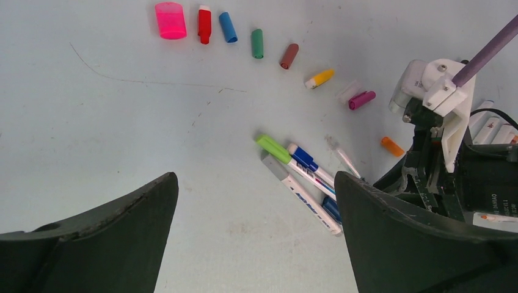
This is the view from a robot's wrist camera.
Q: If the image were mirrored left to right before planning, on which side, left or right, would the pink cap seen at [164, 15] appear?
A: Right.
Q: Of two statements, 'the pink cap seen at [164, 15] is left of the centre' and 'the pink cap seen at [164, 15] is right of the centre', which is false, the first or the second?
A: The second.
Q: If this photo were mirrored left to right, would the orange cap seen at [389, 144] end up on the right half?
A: No.
